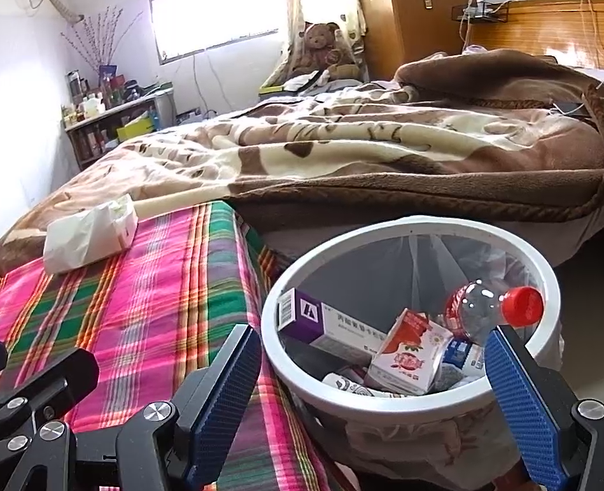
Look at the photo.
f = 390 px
Query: Where along the depth axis is pixel (402, 283), counting from the camera (centimeters)?
Result: 39.6
Query: Length of the straight line joining pixel (265, 220) and pixel (79, 177) (centimeters)?
Result: 89.7
Query: how far away is pixel (265, 220) from the camera in this shot
In centimeters, please.
Result: 62.3
